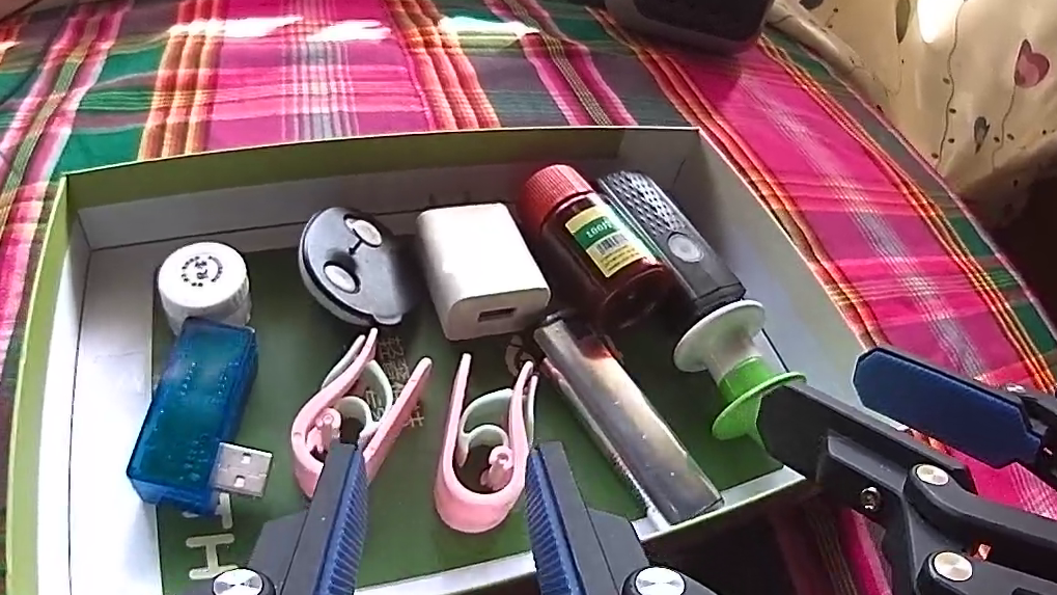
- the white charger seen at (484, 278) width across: 3.3 cm.
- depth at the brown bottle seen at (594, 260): 18.8 cm.
